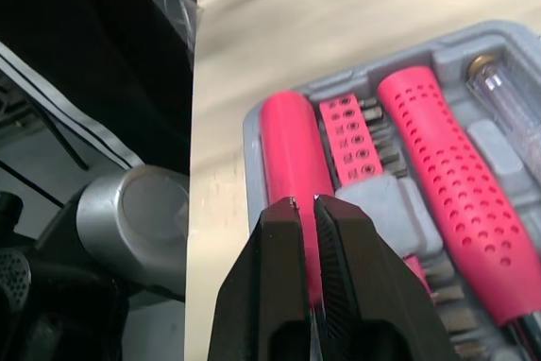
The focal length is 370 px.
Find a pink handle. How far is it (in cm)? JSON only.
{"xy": [488, 242], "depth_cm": 10.5}
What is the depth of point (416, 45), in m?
0.159
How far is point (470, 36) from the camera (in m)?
0.152
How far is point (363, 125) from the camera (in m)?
0.149
